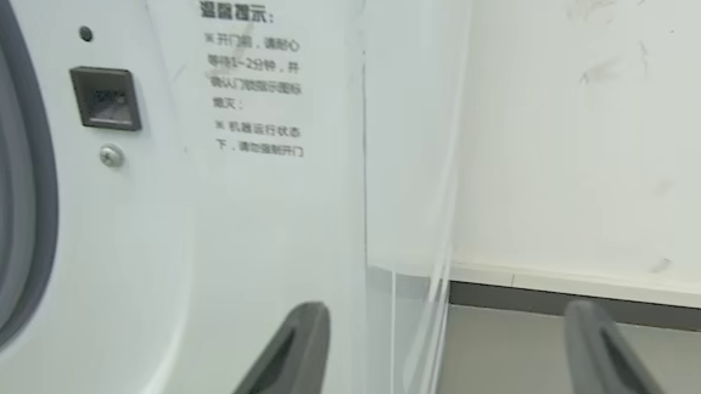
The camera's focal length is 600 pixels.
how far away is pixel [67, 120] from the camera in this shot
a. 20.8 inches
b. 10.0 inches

b.

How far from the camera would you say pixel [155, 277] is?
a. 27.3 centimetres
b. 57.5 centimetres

a.

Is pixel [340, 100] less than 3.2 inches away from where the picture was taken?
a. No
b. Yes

a.

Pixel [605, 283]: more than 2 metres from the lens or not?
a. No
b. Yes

a.

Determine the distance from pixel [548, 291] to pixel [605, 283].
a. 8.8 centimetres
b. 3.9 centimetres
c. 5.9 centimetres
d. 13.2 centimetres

a.

